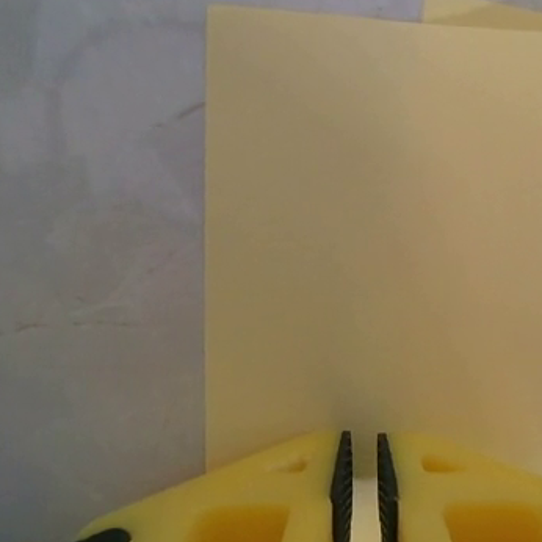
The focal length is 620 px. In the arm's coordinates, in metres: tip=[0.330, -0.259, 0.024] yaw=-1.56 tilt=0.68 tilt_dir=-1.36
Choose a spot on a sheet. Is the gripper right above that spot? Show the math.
Sheet: pixel (509, 245)
Where the gripper would land: (351, 451)
Gap right in the picture ≈ 0.032 m
Gap up in the picture ≈ 0.028 m
Picture right, in the arm's axes = (cos(yaw), sin(yaw)) = (cos(-1.56), sin(-1.56)) = (0.011, -1.000)
Picture up, in the arm's axes = (-sin(yaw), cos(yaw)) = (1.000, 0.011)
Move = gap right × picture right + gap up × picture up = 0.032 × (0.011, -1.000) + 0.028 × (1.000, 0.011) = (0.028, -0.032) m
Target = tip + move = (0.330, -0.259) + (0.028, -0.032) = (0.358, -0.291) m
Length of the move = √(0.028² + (-0.032)²) = 0.043 m
Lined up (within 0.02 m)? 0.043 ≥ 0.02, so no
